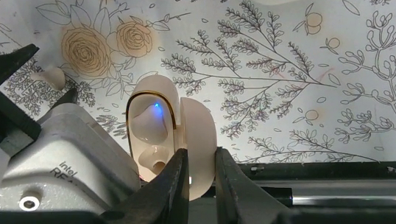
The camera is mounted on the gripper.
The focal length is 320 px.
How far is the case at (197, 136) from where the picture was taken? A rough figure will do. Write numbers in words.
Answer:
Fourteen centimetres
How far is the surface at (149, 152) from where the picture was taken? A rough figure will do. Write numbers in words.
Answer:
Fifteen centimetres
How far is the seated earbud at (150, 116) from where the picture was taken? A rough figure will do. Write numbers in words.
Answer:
Fourteen centimetres
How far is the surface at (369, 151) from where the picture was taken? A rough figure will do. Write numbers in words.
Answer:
Twenty-four centimetres
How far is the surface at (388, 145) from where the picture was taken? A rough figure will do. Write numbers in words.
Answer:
Twenty-three centimetres
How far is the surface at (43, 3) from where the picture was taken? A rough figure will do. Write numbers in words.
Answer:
Twenty-two centimetres
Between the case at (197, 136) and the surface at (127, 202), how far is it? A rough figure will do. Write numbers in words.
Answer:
Six centimetres
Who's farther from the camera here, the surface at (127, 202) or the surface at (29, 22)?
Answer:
The surface at (29, 22)
